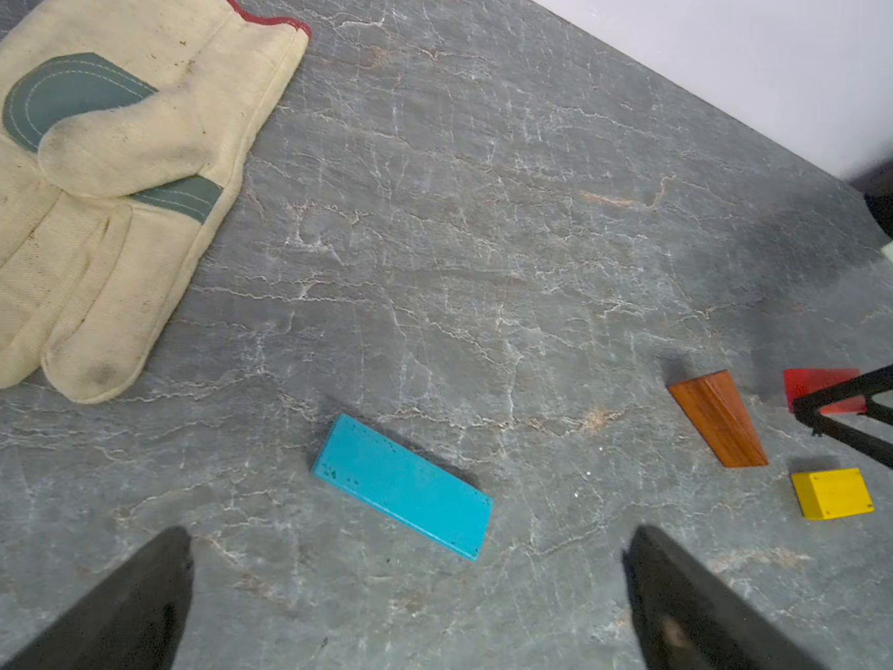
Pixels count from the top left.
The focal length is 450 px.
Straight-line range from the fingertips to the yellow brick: 15.1 inches.
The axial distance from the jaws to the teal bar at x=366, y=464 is 3.8 inches.
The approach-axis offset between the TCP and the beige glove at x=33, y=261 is 4.8 inches.
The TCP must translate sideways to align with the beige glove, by 6.4 inches left.
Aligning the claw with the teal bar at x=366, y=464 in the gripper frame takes 0.7 inches left and 2.9 inches down.
